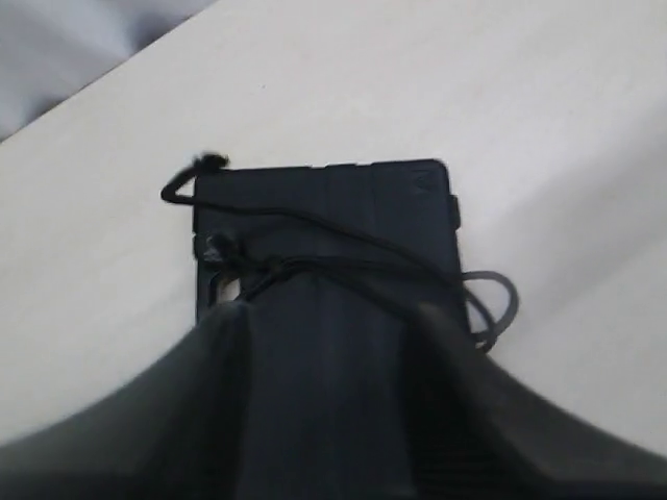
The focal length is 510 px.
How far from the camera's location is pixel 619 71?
0.474 m

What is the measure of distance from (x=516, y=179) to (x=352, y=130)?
0.509 ft

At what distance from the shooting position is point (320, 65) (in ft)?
1.670

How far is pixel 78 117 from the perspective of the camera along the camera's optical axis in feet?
1.715

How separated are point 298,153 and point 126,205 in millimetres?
172

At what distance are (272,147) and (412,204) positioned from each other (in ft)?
0.523

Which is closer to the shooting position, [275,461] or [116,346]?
[275,461]

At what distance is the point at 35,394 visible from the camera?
0.459 metres

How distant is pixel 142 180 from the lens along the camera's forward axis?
49.8 centimetres

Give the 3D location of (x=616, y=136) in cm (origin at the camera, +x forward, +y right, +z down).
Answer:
(45.9, 25.3, -8.0)

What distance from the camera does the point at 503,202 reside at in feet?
1.489

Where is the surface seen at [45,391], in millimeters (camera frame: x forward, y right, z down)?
(458, -253, 146)

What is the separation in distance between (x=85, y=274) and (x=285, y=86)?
0.259m

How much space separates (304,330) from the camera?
0.382 m

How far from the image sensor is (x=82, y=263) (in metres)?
0.484

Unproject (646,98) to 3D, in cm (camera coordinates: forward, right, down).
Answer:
(46.5, 28.3, -11.5)

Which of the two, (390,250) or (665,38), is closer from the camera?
(390,250)

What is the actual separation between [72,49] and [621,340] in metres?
0.552

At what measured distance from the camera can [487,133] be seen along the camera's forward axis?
1.550 feet

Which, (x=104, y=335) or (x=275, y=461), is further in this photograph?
(x=104, y=335)

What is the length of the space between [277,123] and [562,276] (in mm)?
291
